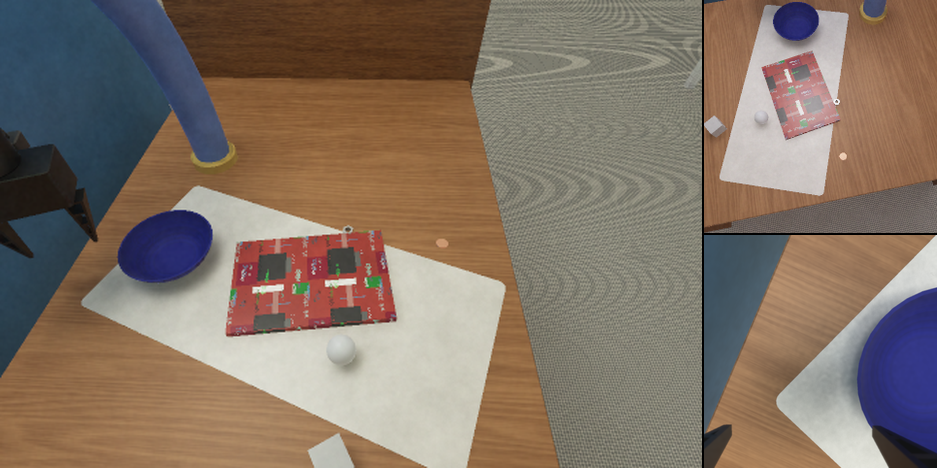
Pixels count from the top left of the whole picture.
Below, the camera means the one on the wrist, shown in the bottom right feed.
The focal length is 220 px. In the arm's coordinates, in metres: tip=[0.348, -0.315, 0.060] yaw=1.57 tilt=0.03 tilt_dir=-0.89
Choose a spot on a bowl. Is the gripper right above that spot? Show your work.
Bowl: at (914, 371)
Where the gripper would land: (804, 384)
Gap right in the image: about 0.105 m
Gap up in the image: about 0.015 m
Image right, in the arm's axes = (cos(yaw), sin(yaw)) = (cos(1.57), sin(1.57)) = (0.001, 1.000)
Image up, in the arm's axes = (-sin(yaw), cos(yaw)) = (-1.000, 0.001)
Move = gap right * image right + gap up * image up = 0.105 * (0.001, 1.000) + 0.015 * (-1.000, 0.001) = (-0.015, 0.105) m
Goal = tip + move = (0.348, -0.315) + (-0.015, 0.105) = (0.333, -0.210) m
Distance to move = sqrt((-0.015)^2 + 0.105^2) = 0.106 m
Lined up (within 0.02 m)? 0.106 >= 0.02, so no
